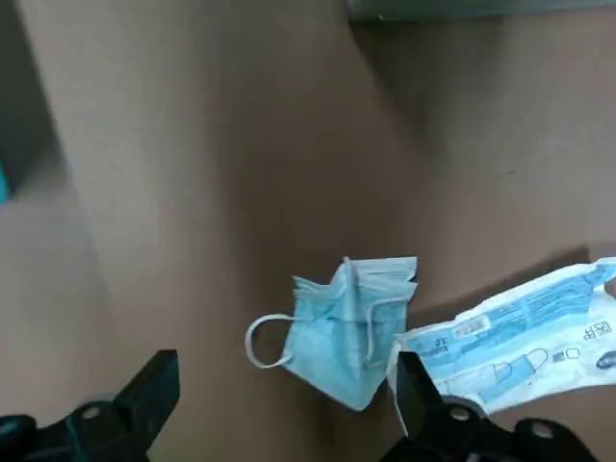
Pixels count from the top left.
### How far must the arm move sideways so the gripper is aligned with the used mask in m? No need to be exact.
right by 0.04

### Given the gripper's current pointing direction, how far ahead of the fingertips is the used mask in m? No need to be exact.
0.13

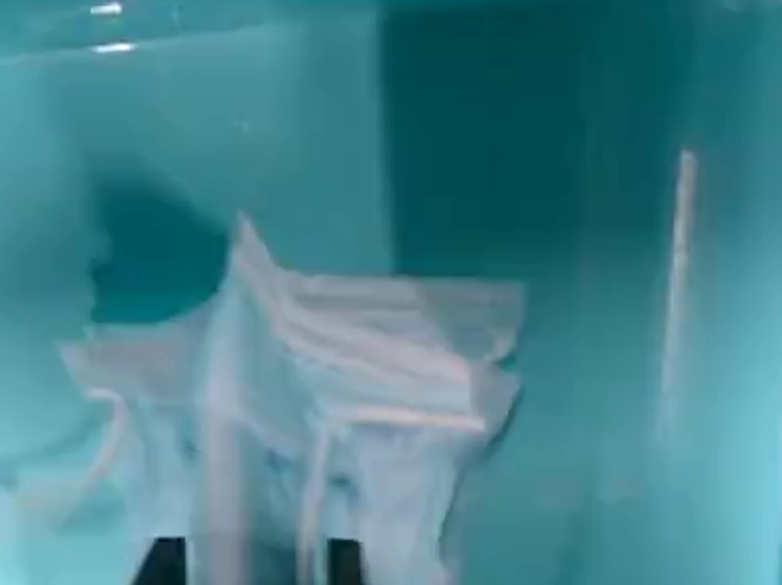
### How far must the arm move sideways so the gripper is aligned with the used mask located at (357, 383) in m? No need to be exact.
right by 0.02

